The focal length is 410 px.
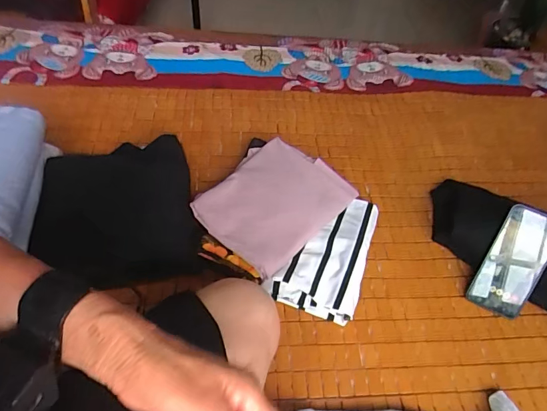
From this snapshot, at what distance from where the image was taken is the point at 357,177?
2.675ft

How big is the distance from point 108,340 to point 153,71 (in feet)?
2.72

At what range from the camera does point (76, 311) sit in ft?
0.91

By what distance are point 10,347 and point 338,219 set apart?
0.52 meters

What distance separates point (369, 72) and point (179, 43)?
1.635 ft

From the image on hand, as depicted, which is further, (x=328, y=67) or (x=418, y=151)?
(x=328, y=67)

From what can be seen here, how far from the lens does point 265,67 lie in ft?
3.36

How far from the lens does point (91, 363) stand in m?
0.28

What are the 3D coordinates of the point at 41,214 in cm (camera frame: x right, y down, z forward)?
(-35.3, 1.4, 62.6)

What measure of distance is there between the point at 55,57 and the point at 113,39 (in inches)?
5.68

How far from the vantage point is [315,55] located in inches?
42.69

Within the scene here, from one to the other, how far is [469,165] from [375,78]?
1.059 ft

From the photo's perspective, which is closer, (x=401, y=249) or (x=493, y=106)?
(x=401, y=249)

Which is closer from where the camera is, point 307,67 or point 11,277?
point 11,277

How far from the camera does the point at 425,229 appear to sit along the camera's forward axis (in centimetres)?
73.3

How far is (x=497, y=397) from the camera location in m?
0.53

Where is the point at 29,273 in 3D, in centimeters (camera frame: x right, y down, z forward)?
(-17.2, 4.8, 29.0)

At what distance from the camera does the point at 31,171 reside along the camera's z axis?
0.61 meters

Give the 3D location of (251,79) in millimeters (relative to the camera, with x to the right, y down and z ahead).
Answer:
(-52, -306, 994)

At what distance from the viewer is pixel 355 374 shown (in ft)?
1.82

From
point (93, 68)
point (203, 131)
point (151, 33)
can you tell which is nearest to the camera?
point (203, 131)

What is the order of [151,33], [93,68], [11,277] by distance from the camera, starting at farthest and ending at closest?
[151,33] → [93,68] → [11,277]

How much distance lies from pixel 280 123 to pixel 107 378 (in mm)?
698
